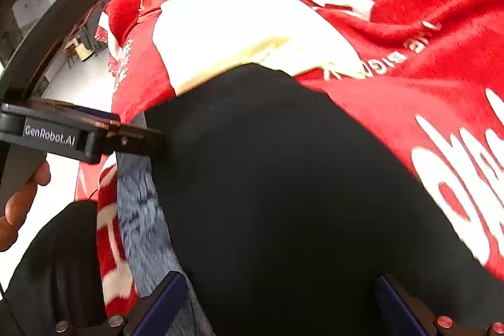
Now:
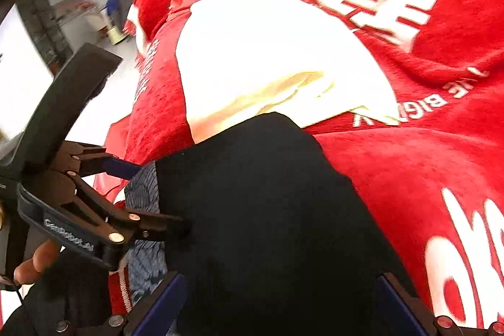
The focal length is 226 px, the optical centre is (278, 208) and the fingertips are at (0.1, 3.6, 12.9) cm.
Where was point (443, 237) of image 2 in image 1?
[425, 148]
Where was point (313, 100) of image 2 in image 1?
[285, 59]
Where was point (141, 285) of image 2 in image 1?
[129, 210]
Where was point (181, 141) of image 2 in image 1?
[166, 99]
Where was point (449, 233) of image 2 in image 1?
[430, 147]
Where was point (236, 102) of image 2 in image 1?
[215, 65]
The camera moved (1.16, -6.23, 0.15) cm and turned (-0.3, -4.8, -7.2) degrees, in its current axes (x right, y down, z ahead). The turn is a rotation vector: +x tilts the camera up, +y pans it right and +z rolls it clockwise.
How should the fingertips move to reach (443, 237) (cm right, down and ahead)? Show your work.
In image 1: (425, 148)
Lens distortion: too large to triangulate
Depth: about 15.7 cm
Right of the camera: about 14.3 cm
Down from the camera: about 2.5 cm
Offset = (right, down, depth) - fingertips = (14.3, 2.5, 15.7) - (0.1, 3.6, 12.9) = (14.2, -1.1, 2.8) cm
Between the fingers? no
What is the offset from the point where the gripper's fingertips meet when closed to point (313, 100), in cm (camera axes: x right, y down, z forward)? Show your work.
In image 1: (285, 59)
Lens distortion: too large to triangulate
Depth: about 23.7 cm
Right of the camera: about 4.0 cm
Down from the camera: about -12.4 cm
Offset = (right, down, depth) - fingertips = (4.0, -12.4, 23.7) - (0.1, 3.6, 12.9) = (3.9, -16.0, 10.8) cm
Between the fingers? no
